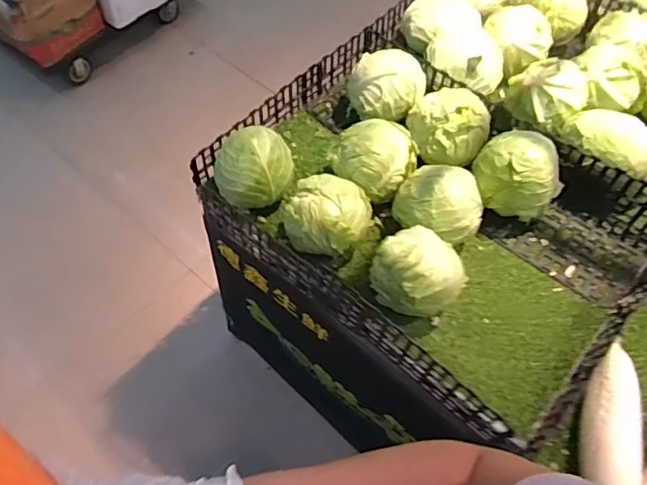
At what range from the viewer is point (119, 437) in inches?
55.79

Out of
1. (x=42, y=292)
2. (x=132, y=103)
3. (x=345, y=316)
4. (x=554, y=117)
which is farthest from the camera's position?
(x=132, y=103)

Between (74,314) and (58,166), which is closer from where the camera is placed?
(74,314)

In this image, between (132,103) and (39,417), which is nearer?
(39,417)

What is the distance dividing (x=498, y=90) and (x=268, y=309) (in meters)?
0.669

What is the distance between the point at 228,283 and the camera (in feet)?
4.146

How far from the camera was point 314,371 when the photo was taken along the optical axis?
1.242 m

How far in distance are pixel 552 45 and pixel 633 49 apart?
143mm

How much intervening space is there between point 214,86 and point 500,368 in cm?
160.3

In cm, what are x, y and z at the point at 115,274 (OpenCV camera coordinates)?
(-66.8, 10.2, 169.0)

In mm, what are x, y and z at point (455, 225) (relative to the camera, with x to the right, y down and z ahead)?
(210, -26, 869)

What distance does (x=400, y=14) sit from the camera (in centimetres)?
117.8

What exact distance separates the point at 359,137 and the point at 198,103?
1233 millimetres

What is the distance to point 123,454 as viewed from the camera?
1392 millimetres

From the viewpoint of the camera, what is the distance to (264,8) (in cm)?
220.7

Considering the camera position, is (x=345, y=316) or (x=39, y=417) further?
(x=39, y=417)

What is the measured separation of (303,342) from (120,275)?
81.1 centimetres

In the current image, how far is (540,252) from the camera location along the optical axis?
0.940m

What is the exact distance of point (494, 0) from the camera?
117.7cm

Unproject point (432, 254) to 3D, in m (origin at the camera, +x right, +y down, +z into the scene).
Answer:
(0.162, 0.018, 0.811)

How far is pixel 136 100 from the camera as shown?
6.571 feet

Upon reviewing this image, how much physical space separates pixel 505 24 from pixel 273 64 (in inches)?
43.68

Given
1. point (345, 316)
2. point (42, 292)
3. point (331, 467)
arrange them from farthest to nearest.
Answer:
point (42, 292) > point (345, 316) > point (331, 467)
